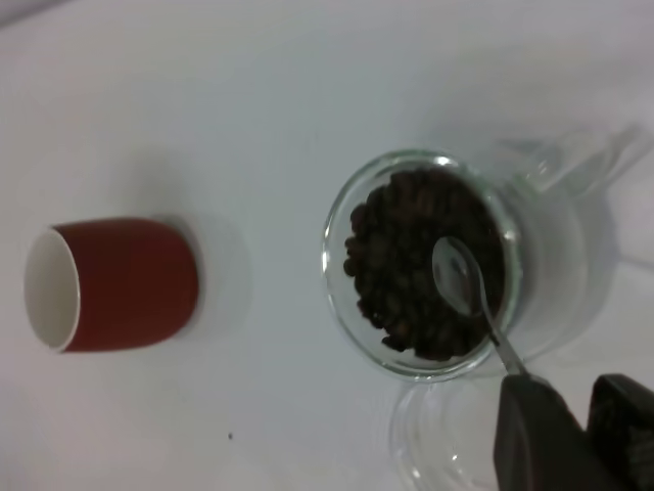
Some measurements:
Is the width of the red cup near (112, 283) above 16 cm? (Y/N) N
